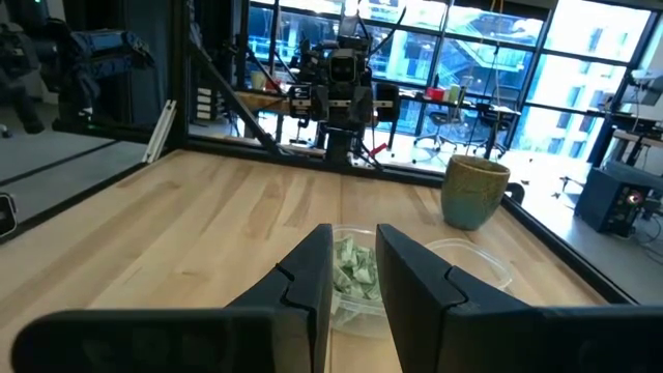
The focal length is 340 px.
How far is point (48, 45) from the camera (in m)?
0.653
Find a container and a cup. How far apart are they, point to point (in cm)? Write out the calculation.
Container: pixel (457, 250), depth ≈ 50.2 cm
Cup: pixel (474, 182), depth ≈ 53.3 cm
Offset across the image ≈ 10.8 cm
Depth offset = 53.3 - 50.2 = 3.1 cm
Distance = sqrt(offset across the image^2 + depth offset^2) = sqrt(10.8^2 + 3.1^2) = 11.2 cm
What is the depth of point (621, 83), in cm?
376.4
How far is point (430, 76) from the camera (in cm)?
432.6
